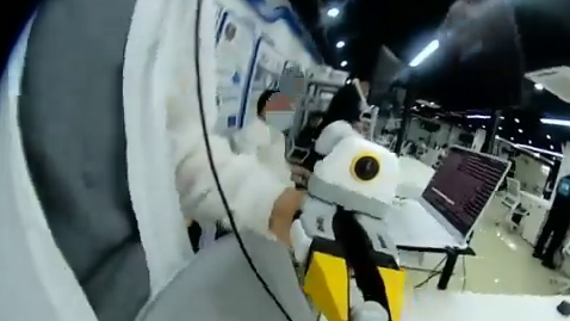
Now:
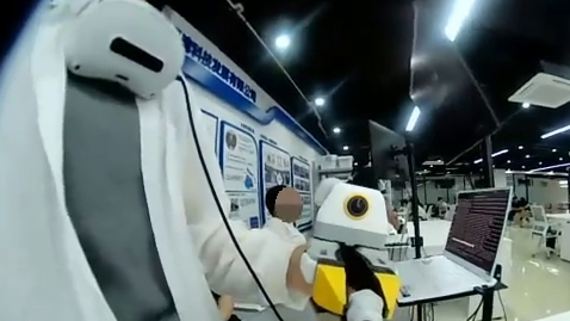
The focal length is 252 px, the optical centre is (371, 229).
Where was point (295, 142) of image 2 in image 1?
[293, 46]
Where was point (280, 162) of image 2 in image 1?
[273, 64]
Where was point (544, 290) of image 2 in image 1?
[497, 260]
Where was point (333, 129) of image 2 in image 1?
[337, 41]
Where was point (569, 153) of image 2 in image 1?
[561, 145]
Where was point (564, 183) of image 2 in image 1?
[546, 169]
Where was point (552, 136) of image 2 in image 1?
[552, 124]
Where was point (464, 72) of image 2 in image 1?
[511, 43]
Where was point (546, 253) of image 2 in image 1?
[510, 226]
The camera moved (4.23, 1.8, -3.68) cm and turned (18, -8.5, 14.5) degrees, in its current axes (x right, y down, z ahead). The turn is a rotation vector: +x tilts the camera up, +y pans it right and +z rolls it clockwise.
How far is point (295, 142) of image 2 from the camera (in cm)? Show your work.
Match in image 1: (293, 46)
Lens distortion: too large to triangulate
Depth ≈ 353.2 cm
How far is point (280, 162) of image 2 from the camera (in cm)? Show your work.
Match in image 1: (273, 64)
Lens distortion: too large to triangulate
Depth ≈ 301.7 cm
